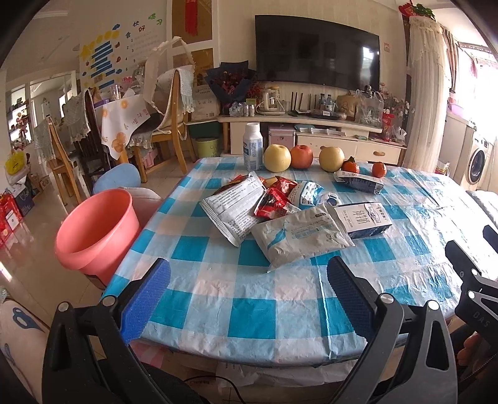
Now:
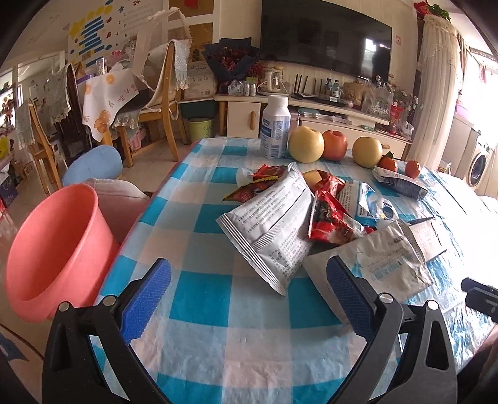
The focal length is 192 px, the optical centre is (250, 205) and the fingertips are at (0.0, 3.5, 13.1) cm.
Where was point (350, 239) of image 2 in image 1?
[283, 215]
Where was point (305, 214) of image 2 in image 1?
[255, 202]
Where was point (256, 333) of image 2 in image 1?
[217, 265]
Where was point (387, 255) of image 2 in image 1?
[309, 224]
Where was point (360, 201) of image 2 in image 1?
[302, 194]
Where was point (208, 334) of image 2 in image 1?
[190, 266]
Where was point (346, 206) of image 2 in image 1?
[291, 198]
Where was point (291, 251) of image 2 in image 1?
[242, 221]
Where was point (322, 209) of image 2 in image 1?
[269, 199]
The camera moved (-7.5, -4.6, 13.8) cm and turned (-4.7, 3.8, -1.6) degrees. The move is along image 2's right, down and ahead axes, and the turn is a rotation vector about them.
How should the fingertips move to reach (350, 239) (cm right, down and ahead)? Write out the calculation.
Match in image 1: (283, 215)
Lens distortion: too large to triangulate
Estimated depth ~ 19.0 cm
Right of the camera ~ 11.1 cm
Down from the camera ~ 3.7 cm
From the fingertips = (right, down, depth) - fingertips = (11.1, 3.7, 19.0) - (0.0, 3.5, 13.1) = (11.1, 0.2, 5.9) cm
If I closed now, would that point be between the fingertips? no
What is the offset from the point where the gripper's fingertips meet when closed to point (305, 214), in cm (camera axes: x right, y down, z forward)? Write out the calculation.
Match in image 1: (255, 202)
Lens distortion: small
With the camera's turn undone = (255, 202) rotated by (4.7, -3.8, 1.6) degrees = (243, 186)
Shift in x = 243 - 305 = -62 px
Pixels from centre = 243 - 250 = -7 px
Depth = (focal length * move right - pixels from centre * move ahead) / shift = (192 * (-7.5) - (-7) * 13.8) / (-62) = (-1440 - (-96.6)) / (-62) = -1343.4 / (-62) = 21.7 cm
Right of the camera = (x - centre x) * depth / focal length = (305 - 250) * 21.7 / 192 = 6.2 cm
Down from the camera = (y - centre y) * depth / focal length = (214 - 205) * 21.7 / 192 = 1.0 cm
From the fingertips = (right, down, depth) - fingertips = (6.2, 1.0, 21.7) - (0.0, 3.5, 13.1) = (6.2, -2.5, 8.6) cm
If I closed now, would that point be between the fingertips? no
